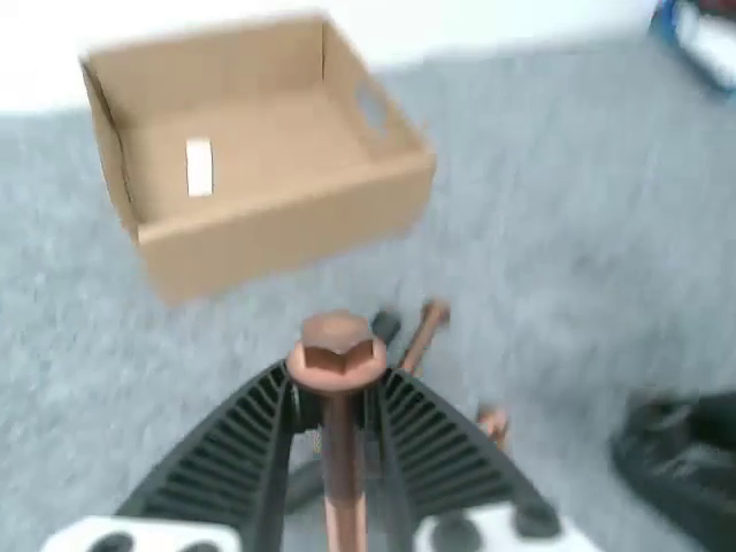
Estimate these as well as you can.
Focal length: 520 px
Between the bolt at x=335, y=359 and point x=217, y=85, which is nearer the lens? -> The bolt at x=335, y=359.
How far off is point x=461, y=217 from whoever took this picture? -> 0.400 meters.
Please identify which of point x=336, y=388 and point x=626, y=361 is nearest the camera. -> Point x=336, y=388.
From where the camera stands, is point x=234, y=71 or point x=551, y=446 closer? -> Point x=551, y=446.
Say the depth of point x=329, y=365. -> 0.114 meters.
